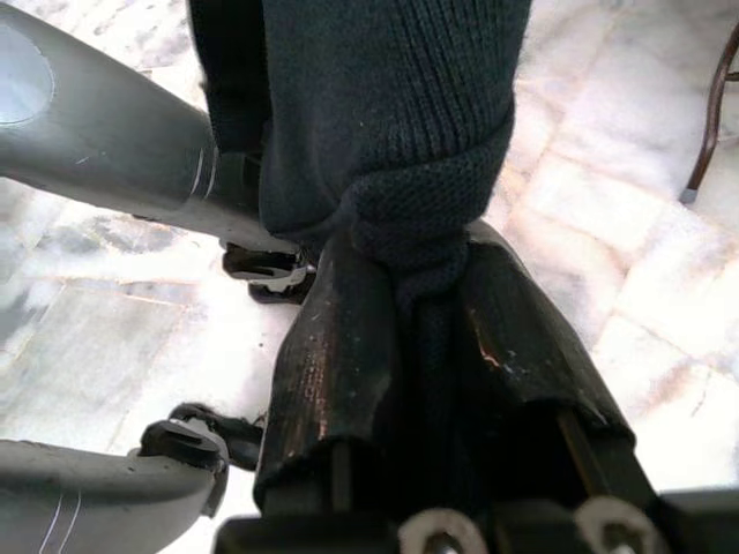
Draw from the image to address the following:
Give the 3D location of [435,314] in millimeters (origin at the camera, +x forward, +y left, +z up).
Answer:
(66, -9, -6)

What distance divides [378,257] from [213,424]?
72.7 cm

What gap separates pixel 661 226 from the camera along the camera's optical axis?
846mm

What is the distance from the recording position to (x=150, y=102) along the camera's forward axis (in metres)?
0.256

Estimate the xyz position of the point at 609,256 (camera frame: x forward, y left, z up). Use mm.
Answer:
(832, -432, 23)

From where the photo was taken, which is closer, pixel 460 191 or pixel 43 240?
pixel 460 191

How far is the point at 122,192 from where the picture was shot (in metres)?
0.259

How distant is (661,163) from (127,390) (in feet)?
3.463

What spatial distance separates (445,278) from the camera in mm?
66

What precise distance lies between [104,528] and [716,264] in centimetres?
96.6

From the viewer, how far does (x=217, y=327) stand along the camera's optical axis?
79.9 centimetres

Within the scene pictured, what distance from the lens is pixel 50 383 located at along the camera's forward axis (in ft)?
2.591

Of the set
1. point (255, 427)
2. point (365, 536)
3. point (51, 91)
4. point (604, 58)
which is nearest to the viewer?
point (365, 536)

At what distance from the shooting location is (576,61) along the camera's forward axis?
961 mm

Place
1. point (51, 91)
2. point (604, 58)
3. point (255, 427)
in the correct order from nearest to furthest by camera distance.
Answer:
point (51, 91)
point (255, 427)
point (604, 58)

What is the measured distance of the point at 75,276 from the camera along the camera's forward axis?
0.844 m

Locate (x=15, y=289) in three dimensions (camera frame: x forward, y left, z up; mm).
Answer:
(845, 649, -36)

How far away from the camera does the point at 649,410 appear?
753 mm

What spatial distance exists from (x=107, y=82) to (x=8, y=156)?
59mm

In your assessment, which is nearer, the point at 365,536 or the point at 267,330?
the point at 365,536

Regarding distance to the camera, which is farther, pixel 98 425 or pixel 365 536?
pixel 98 425

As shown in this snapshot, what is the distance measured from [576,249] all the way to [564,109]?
0.301 m

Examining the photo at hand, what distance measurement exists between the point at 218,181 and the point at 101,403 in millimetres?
652
